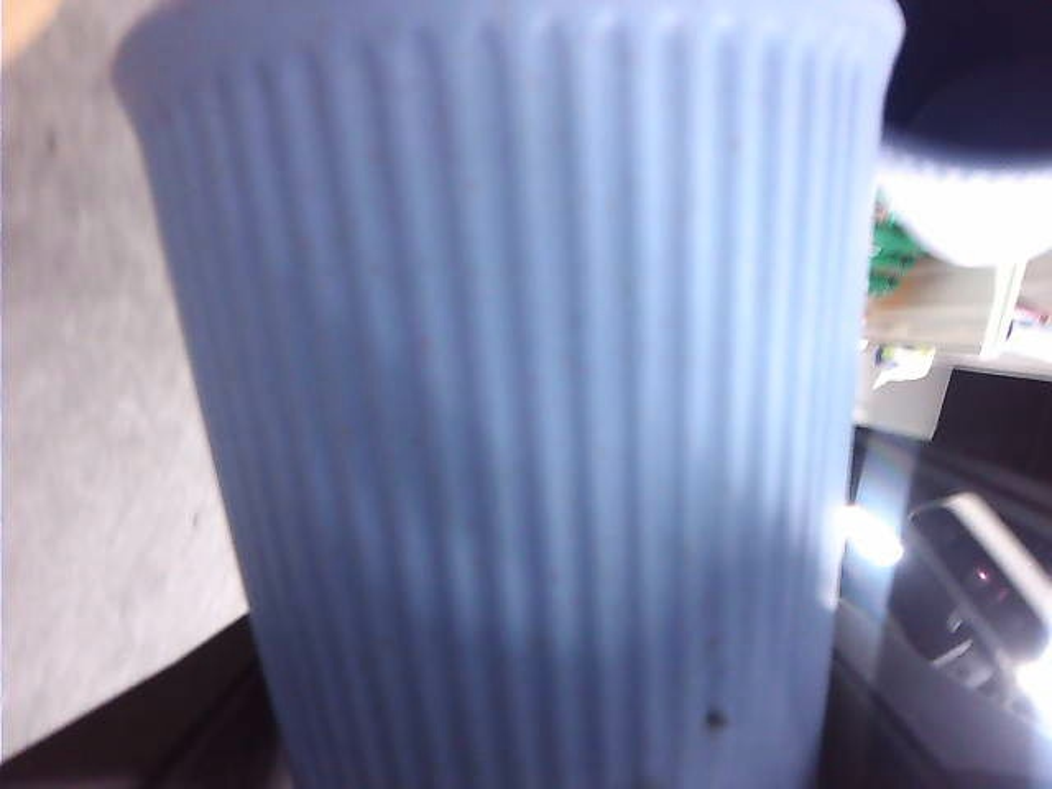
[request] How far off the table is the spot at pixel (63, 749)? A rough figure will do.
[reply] About 107 mm.
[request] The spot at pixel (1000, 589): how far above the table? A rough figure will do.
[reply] About 322 mm.
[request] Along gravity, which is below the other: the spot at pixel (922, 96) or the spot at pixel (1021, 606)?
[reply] The spot at pixel (922, 96).
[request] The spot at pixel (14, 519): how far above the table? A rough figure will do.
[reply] About 0 mm.
